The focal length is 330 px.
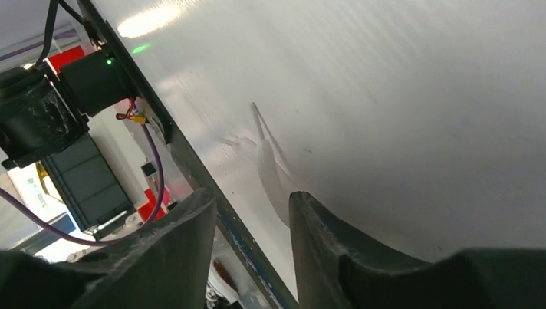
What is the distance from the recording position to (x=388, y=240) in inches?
4.95

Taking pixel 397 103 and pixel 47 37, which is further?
pixel 47 37

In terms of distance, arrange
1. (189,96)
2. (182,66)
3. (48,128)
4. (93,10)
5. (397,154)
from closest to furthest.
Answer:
(397,154)
(182,66)
(189,96)
(48,128)
(93,10)

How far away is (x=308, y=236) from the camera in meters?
0.092

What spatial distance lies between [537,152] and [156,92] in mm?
330

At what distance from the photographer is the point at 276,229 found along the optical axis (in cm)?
24.0

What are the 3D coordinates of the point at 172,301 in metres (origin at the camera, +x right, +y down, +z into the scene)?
(-0.022, 0.032, 0.072)

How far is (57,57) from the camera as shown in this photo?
600 millimetres

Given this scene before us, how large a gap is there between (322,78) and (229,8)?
0.051 meters

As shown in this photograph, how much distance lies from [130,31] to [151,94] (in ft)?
0.269

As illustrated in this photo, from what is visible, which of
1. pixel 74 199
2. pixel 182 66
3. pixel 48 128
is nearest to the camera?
pixel 182 66

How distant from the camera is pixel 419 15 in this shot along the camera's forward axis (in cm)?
6.9

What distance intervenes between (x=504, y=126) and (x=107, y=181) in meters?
2.190

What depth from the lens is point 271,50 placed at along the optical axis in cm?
12.0

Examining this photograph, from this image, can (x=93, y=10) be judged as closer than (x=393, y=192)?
No

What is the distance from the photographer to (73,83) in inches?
13.35

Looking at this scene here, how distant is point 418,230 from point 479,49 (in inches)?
2.49

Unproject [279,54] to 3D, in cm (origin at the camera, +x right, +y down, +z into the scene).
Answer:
(0.2, -3.6, 11.7)

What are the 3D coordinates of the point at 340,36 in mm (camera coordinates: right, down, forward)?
(18, -32, 89)

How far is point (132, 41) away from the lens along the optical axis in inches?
11.93

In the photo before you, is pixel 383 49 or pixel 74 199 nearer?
pixel 383 49

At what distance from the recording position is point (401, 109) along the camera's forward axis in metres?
0.086

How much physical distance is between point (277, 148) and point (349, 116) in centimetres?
6.3
